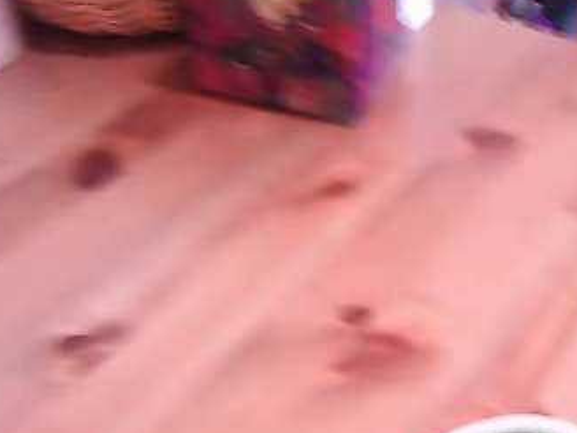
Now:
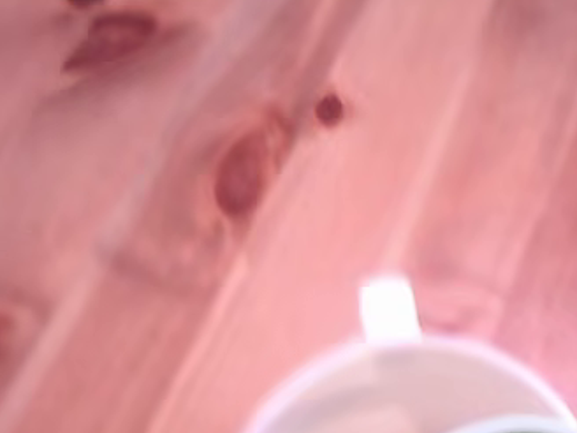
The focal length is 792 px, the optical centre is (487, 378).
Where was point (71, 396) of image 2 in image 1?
out of view
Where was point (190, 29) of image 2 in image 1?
[435, 350]
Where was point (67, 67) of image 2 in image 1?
[338, 369]
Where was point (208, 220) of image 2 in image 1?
out of view
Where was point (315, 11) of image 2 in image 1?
[530, 346]
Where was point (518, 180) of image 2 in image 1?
out of view
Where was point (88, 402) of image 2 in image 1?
out of view
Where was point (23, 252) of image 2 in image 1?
out of view
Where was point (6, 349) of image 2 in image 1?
out of view
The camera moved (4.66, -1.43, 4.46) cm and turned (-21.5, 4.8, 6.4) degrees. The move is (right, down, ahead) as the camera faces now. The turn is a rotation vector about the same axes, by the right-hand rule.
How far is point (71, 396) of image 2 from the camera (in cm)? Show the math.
In image 1: out of view, so can't triangulate
Depth ≈ 25.2 cm
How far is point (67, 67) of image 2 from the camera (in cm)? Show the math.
In image 1: (338, 369)
Lens distortion: small
Corrected for the turn = (338, 369) rotated by (21.5, -4.8, -6.4) degrees = (235, 76)
Disparity in x = 235 - 67 = 168 px
Pixels from centre = 235 - 487 = -252 px
Depth = (focal length × move right - pixels from centre × move ahead) / disparity = (792 × 4.66 - (-252) × 4.46) / 168 = (3690.72 - (-1123.92)) / 168 = 4814.64 / 168 = 28.7 cm
